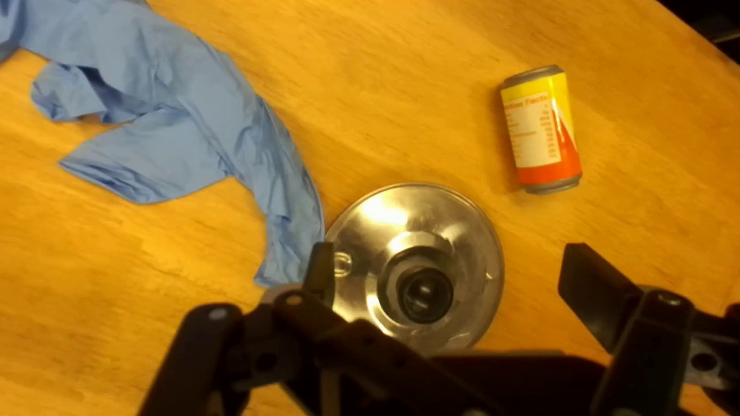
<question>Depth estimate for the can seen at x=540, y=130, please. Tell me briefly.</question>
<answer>0.188 meters.</answer>
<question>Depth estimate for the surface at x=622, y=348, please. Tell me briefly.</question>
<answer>0.089 meters.</answer>
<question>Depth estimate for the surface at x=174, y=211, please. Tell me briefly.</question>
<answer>0.183 meters.</answer>
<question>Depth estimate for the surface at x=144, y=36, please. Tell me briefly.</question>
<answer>0.154 meters.</answer>
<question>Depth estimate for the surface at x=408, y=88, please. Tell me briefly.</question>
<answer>0.200 meters.</answer>
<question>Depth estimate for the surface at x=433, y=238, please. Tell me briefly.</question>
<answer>0.196 meters.</answer>
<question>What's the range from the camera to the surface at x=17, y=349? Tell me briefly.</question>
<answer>The camera is 0.176 meters from the surface at x=17, y=349.</answer>
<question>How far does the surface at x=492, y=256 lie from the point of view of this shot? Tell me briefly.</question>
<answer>Somewhere near 0.208 meters.</answer>
